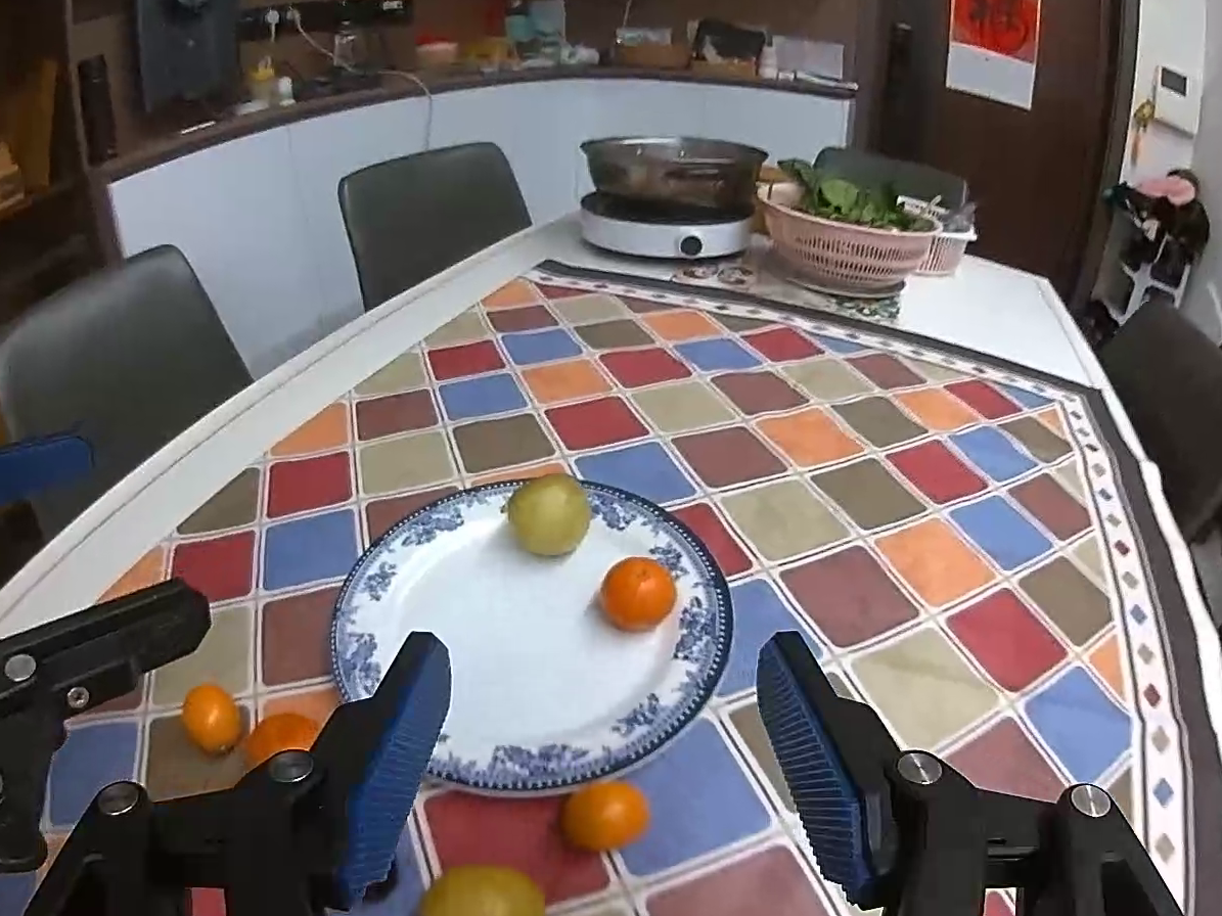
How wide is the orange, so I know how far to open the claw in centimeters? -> 4.0
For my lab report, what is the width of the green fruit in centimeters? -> 4.8
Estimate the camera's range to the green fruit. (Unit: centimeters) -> 35.9
